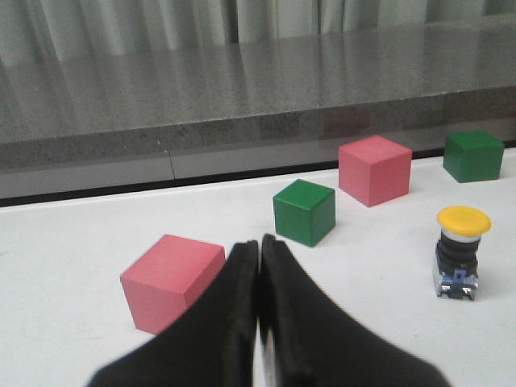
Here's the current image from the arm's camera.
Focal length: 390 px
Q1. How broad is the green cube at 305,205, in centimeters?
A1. Best guess: 6.5 cm.

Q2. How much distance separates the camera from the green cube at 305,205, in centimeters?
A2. The green cube at 305,205 sits about 39.7 cm away.

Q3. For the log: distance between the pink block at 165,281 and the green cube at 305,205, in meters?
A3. Just about 0.160 m.

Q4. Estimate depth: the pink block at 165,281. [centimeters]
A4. Roughly 30.2 cm.

